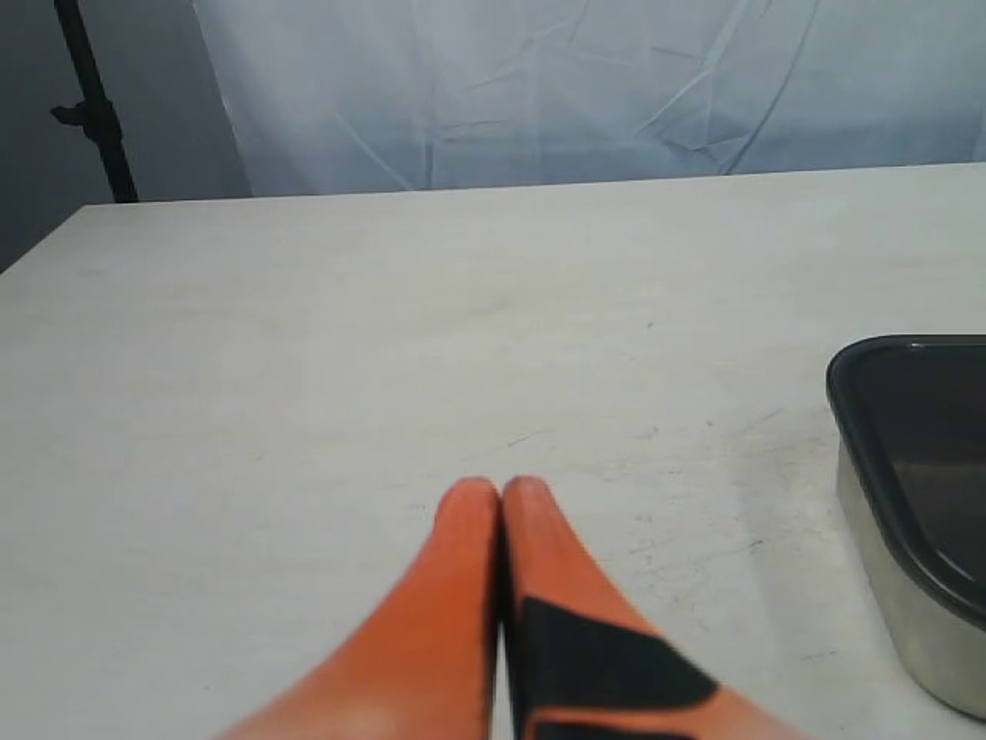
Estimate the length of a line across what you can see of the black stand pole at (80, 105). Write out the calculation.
Physical size ≈ 5.0 cm
Edge pixels: (54, 115), (105, 97)
Size in pixels = √((105 - 54)² + (115 - 97)²) = 54 px
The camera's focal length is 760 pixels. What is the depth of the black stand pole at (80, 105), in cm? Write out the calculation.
Distance from the camera = focal length × physical size / size in pixels = 760 × 5.0 / 54 = 70.4 cm
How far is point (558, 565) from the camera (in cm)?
8.8
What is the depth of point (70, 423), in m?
0.432
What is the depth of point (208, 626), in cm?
31.7
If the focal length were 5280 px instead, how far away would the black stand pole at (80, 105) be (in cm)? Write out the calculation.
Distance from the camera = focal length × physical size / size in pixels = 5280 × 5.0 / 54 = 488.9 cm
